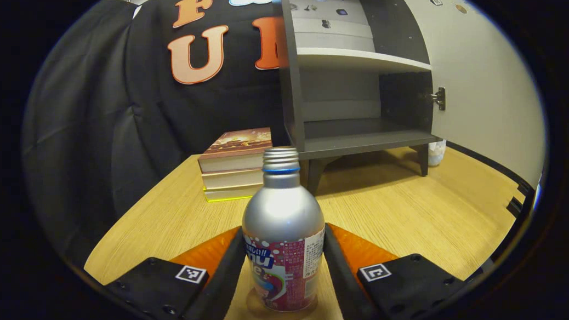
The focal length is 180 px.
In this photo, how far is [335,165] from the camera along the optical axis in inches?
21.32

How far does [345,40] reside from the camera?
0.472m

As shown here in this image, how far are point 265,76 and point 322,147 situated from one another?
537 mm

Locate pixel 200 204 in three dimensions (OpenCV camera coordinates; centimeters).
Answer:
(-21.0, 13.0, 39.9)

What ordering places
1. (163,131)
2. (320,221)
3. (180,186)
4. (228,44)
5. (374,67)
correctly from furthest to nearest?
(163,131) > (228,44) > (180,186) > (374,67) > (320,221)

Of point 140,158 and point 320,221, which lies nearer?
point 320,221

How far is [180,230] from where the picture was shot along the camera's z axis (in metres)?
0.296

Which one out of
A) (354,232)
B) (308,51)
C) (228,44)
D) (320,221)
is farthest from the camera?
(228,44)

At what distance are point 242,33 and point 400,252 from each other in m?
0.975

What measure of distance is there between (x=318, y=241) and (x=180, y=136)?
904 millimetres

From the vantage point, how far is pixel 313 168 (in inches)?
14.55

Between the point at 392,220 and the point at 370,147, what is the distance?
0.173 meters

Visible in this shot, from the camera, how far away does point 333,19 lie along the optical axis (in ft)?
1.425

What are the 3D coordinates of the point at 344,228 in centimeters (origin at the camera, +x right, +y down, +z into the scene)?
(10.9, 14.4, 29.2)

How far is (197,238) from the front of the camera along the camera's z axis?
11.10 inches

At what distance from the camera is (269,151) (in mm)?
125

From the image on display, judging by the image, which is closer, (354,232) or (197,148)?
(354,232)

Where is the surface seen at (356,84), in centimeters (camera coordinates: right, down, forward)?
(24.5, -29.1, 51.8)

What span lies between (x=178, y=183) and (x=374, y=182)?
23.22 inches

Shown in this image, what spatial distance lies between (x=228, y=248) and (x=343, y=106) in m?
0.575

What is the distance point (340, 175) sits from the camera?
1.577 ft

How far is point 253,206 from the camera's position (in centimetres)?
11.9

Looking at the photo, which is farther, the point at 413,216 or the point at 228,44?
the point at 228,44
